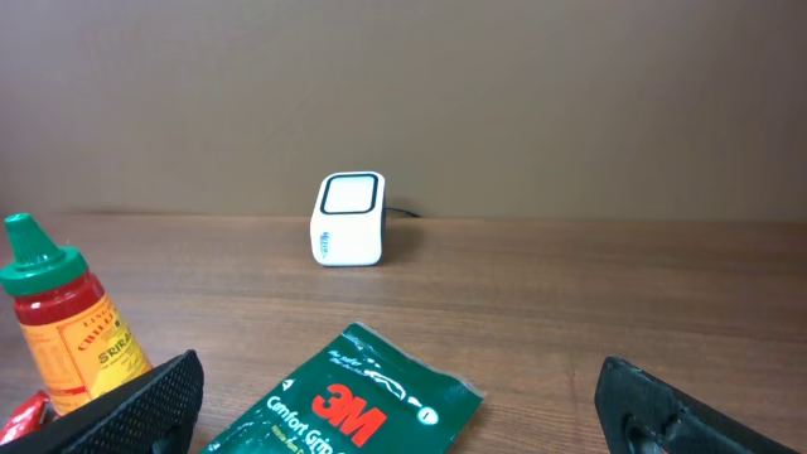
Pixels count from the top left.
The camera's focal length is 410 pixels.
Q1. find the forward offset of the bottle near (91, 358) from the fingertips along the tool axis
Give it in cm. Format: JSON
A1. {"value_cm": 12.6}

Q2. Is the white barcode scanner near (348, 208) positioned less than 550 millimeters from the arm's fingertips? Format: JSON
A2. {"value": true}

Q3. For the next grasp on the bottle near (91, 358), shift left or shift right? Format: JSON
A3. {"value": "left"}

